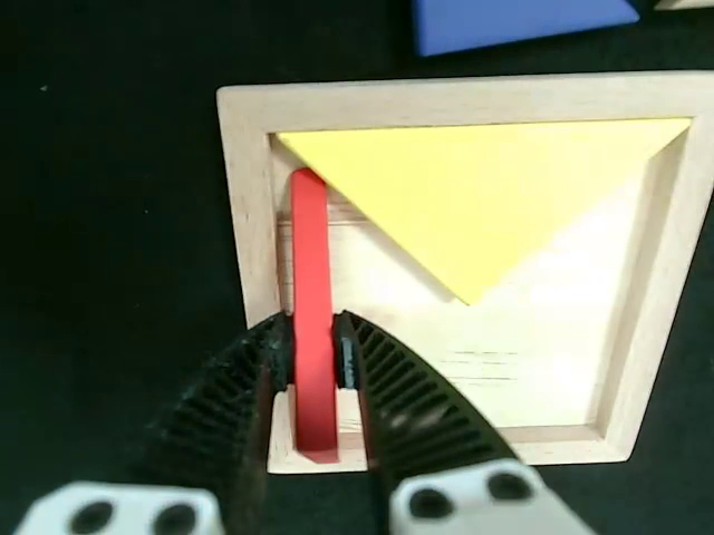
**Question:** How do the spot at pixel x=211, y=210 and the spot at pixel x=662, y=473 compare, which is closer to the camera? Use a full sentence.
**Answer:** Between the spot at pixel x=662, y=473 and the spot at pixel x=211, y=210, the nearer to the camera turns out to be the spot at pixel x=211, y=210.

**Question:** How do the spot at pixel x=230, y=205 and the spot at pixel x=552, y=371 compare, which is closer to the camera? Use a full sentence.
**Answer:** Between the spot at pixel x=552, y=371 and the spot at pixel x=230, y=205, the nearer to the camera turns out to be the spot at pixel x=230, y=205.

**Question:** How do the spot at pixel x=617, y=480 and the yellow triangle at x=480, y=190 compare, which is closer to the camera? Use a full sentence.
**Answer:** Between the yellow triangle at x=480, y=190 and the spot at pixel x=617, y=480, the nearer to the camera turns out to be the yellow triangle at x=480, y=190.

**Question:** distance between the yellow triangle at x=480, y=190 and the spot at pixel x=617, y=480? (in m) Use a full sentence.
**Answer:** As the crow flies, the yellow triangle at x=480, y=190 to the spot at pixel x=617, y=480 is 0.136 meters.

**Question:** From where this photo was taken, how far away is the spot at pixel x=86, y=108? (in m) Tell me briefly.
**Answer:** The depth of the spot at pixel x=86, y=108 is 0.124 meters.

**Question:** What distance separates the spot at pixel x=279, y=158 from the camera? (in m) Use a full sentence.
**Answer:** The spot at pixel x=279, y=158 appears at a camera distance of 0.131 meters.

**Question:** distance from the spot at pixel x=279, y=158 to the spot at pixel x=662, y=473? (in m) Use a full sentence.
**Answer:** The straight-line distance between the spot at pixel x=279, y=158 and the spot at pixel x=662, y=473 is 0.184 meters.

